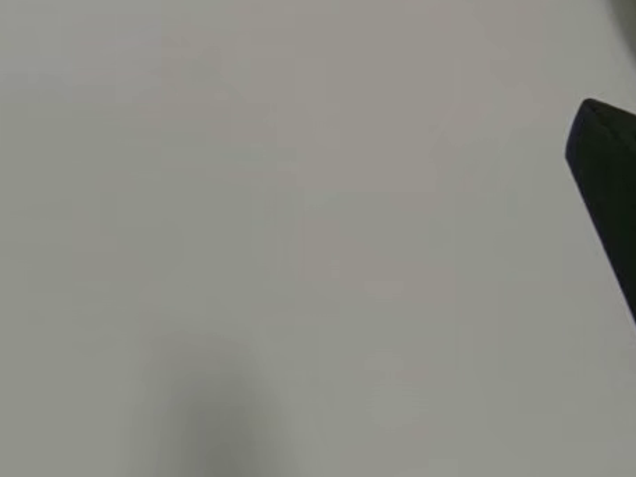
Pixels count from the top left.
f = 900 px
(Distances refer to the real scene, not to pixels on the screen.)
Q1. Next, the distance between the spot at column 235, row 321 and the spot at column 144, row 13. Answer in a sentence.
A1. From the spot at column 235, row 321 to the spot at column 144, row 13 it is 5.4 inches.

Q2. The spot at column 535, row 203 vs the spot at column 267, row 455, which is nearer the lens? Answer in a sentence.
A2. Looking at the spot at column 535, row 203 and the spot at column 267, row 455, what sits nearer the lens is the spot at column 267, row 455.

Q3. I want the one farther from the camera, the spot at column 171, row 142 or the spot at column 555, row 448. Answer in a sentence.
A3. Checking the spot at column 171, row 142 against the spot at column 555, row 448, the farther from the camera turns out to be the spot at column 171, row 142.

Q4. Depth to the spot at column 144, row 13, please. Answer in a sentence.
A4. The spot at column 144, row 13 has a depth from the camera of 12.2 inches.

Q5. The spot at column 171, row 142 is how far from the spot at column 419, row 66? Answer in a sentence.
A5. The Euclidean distance from the spot at column 419, row 66 to the spot at column 171, row 142 measures 3.6 inches.

